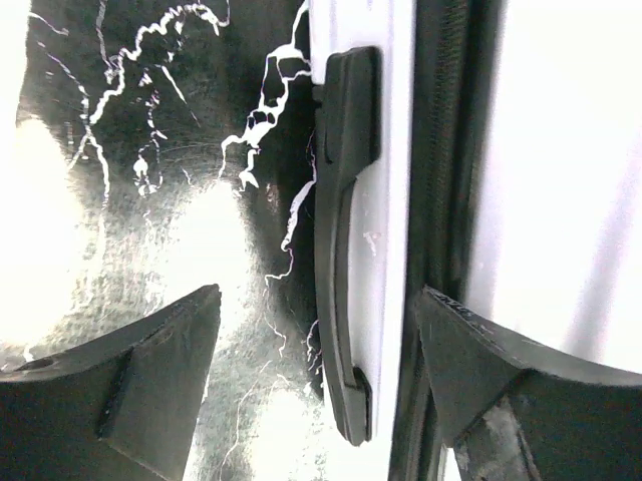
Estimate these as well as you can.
**Depth of point x=111, y=457 from the viewer? Answer in inches. Just the number.**
3.0

**which is nearer, point x=41, y=175 or point x=280, y=228**
point x=41, y=175

**Looking at this photo, what's the depth of point x=305, y=356? Answer in inches. Just the number.**
11.8

**How far from the camera would you say point x=193, y=463 is? Answer in inches. Just the number.**
11.3

**Estimate the distance from the camera to point x=175, y=376. Answer in inches. Just the number.**
4.2

**Is point x=15, y=422 less than 4 in from the camera?**
yes

